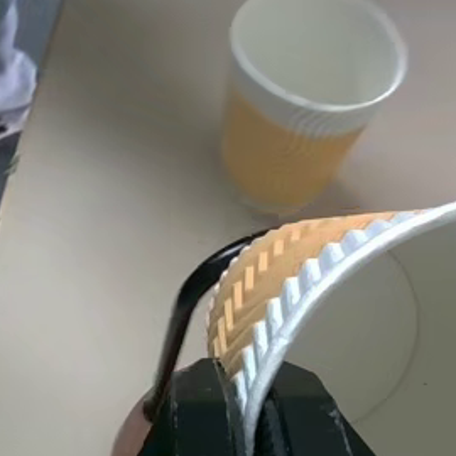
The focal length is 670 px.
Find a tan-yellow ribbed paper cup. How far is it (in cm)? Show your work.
Position in the image: (318, 54)
Opposite edges: (231, 46), (356, 136)
Span in pixels = √((356 − 231)² + (136 − 46)²) = 154 px
Real span ≈ 6.3 cm
Depth = focal length × real span ÷ span in pixels = 670 × 6.3 ÷ 154 = 27.4 cm
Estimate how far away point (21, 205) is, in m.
0.308
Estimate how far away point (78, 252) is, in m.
0.301
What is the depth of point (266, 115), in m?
0.270
